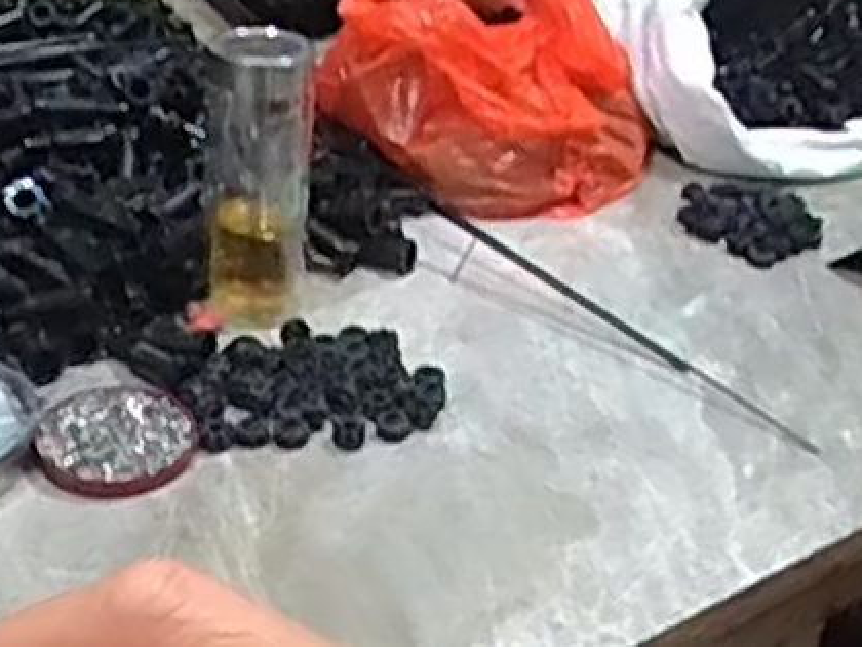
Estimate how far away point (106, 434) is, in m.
0.68
